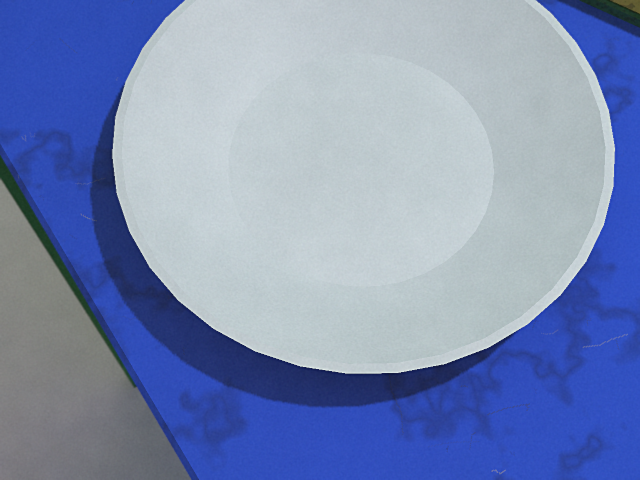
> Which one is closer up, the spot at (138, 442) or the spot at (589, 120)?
the spot at (589, 120)
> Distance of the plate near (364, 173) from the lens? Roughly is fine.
~33 cm
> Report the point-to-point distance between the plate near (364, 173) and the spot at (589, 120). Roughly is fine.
~8 cm
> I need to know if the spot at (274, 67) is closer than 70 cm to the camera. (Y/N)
Y
